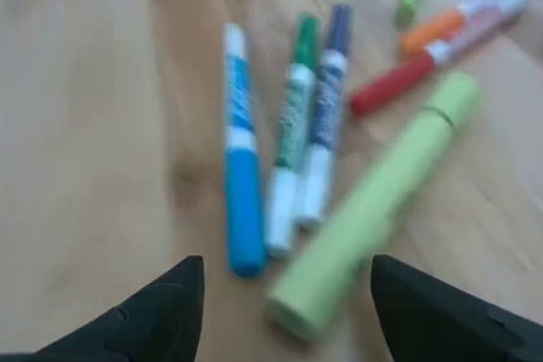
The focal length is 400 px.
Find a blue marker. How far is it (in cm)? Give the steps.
Position in the image: (239, 163)
Edge pixels: (225, 152), (257, 149)
Apparent span = sqrt((257 - 225)^2 + (152 - 149)^2) = 32 px
Real span: about 1.2 cm
Depth = focal length * real span / apparent span = 400 * 1.2 / 32 = 15.0 cm
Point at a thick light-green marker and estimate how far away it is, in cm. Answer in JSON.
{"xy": [371, 199], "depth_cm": 12.2}
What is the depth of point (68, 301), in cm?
12.1
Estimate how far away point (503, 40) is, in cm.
19.3
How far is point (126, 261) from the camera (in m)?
0.129
